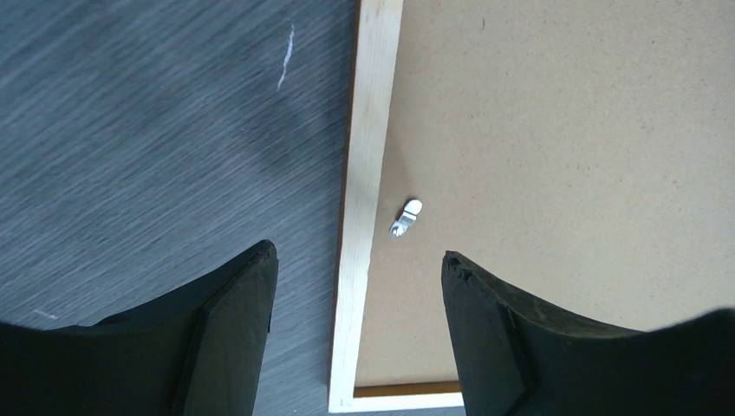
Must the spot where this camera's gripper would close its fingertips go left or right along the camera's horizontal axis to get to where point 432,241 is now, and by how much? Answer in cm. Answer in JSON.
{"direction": "right", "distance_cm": 3.8}

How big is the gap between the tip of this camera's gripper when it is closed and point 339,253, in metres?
0.051

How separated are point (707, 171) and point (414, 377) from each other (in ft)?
0.682

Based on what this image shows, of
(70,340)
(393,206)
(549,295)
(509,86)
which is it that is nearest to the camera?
(70,340)

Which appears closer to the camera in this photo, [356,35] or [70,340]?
[70,340]

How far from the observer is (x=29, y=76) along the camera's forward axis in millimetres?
142

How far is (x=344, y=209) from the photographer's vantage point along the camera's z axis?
180 millimetres

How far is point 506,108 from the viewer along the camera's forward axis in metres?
0.167

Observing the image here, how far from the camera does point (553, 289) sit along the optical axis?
0.227 metres

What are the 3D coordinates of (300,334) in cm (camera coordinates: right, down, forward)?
(-4.1, 7.7, 22.9)

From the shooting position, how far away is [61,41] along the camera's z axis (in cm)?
13.7

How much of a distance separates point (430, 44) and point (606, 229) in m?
0.145

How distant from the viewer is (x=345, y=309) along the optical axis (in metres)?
0.206

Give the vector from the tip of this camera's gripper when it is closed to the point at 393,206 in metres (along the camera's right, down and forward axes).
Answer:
(0.016, -0.019, 0.038)

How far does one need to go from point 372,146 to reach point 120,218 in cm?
12.4

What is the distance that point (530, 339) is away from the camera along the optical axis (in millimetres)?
70

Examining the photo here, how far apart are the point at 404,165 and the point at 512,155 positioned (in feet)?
0.172

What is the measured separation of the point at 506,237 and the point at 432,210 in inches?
1.88

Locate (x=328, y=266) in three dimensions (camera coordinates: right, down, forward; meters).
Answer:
(-0.021, 0.032, 0.206)

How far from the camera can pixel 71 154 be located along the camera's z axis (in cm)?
15.8

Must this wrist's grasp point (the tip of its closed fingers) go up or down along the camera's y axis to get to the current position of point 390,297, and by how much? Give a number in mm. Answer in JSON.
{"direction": "down", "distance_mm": 33}

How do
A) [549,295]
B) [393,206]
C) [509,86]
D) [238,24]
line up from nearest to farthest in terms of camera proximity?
[238,24] < [509,86] < [393,206] < [549,295]

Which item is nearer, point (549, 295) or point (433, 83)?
point (433, 83)

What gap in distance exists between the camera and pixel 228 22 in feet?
0.464

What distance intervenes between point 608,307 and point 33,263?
0.327 metres

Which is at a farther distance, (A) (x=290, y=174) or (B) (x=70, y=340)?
(A) (x=290, y=174)

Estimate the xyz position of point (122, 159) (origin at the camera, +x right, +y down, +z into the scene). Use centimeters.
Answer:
(-10.7, -2.2, 16.2)
